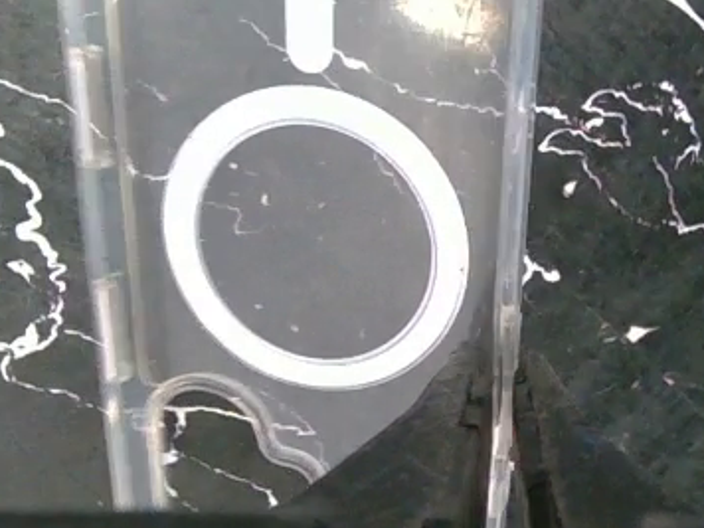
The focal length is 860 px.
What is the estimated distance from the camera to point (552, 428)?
9.7 cm

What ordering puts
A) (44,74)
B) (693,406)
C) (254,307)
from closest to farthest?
(44,74)
(254,307)
(693,406)

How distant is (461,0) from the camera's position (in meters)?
0.171

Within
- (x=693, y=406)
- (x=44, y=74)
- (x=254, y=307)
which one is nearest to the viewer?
(x=44, y=74)

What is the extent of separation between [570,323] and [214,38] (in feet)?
0.331

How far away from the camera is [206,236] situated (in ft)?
0.600

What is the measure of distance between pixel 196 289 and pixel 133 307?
13 mm

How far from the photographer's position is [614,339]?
0.664ft

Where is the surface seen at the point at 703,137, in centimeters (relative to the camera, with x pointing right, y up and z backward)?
(8.1, 2.9, -18.7)

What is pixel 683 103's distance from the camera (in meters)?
0.183

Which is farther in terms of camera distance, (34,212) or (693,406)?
(693,406)

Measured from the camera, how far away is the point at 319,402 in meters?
0.198

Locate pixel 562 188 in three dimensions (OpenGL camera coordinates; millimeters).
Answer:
(47, 17, -187)

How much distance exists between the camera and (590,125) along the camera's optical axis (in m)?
0.183

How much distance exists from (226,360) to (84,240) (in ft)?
0.125

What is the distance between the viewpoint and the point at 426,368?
0.198m

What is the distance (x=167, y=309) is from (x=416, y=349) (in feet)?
0.177

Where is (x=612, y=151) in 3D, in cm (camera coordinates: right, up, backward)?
(5.8, 2.5, -18.5)

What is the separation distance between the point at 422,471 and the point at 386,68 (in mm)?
106

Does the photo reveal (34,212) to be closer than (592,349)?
Yes

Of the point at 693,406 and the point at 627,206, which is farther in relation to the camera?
the point at 693,406

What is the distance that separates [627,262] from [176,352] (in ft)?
0.338

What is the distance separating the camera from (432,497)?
81mm
